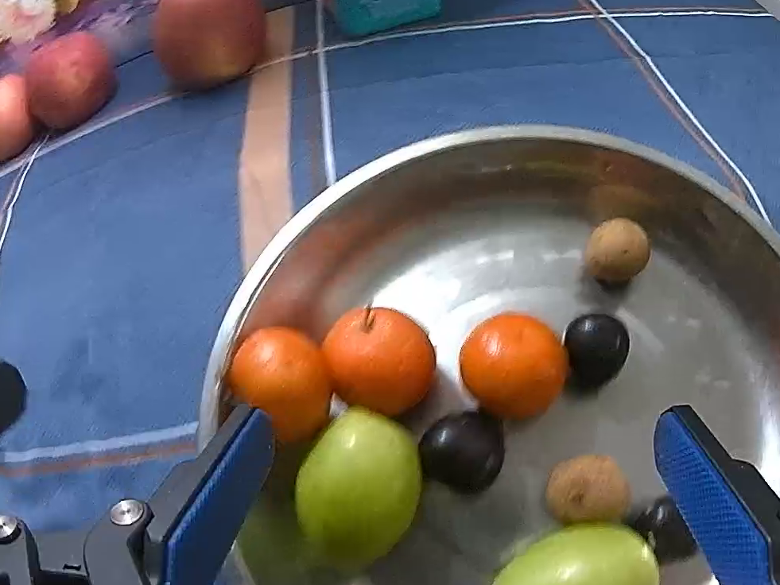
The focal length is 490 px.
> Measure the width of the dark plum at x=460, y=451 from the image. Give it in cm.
Maybe 2.7 cm.
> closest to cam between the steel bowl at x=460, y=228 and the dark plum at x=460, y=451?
The dark plum, it seems.
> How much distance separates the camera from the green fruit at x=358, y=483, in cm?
Approximately 13.1 cm.
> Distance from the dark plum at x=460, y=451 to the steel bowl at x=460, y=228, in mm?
approx 96 mm
